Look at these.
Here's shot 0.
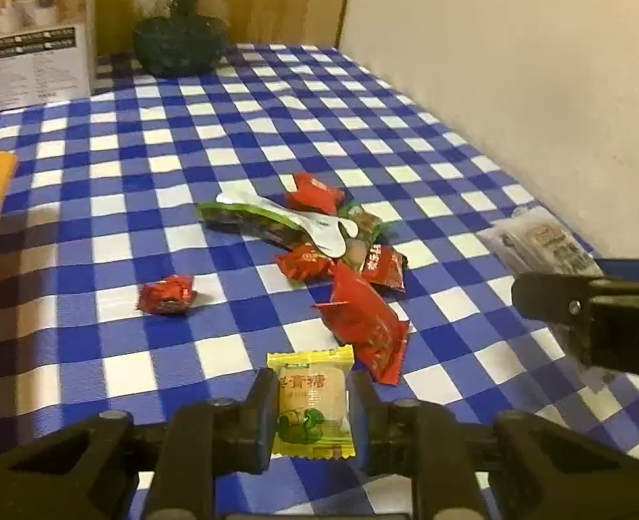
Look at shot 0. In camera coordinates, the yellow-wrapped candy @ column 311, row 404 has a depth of 14.5 centimeters.
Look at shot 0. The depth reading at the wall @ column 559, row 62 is 42.0 centimeters.
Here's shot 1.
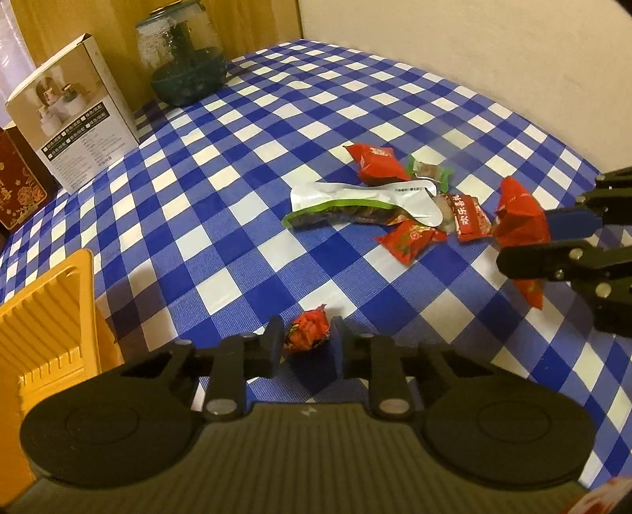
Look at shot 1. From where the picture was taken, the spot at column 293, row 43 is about 50.4 centimeters away.
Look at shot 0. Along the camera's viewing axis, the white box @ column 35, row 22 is 42.7 centimeters out.
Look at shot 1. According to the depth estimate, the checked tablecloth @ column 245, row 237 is 22.7 centimeters from the camera.
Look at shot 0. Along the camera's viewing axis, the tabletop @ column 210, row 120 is 50.0 centimeters out.
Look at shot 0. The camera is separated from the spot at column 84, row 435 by 8.2 centimeters.
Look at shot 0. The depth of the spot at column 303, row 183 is 38.1 centimeters.
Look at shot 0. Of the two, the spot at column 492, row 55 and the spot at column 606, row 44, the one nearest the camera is the spot at column 606, row 44.
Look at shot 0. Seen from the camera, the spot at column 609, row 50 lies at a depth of 36.5 centimeters.
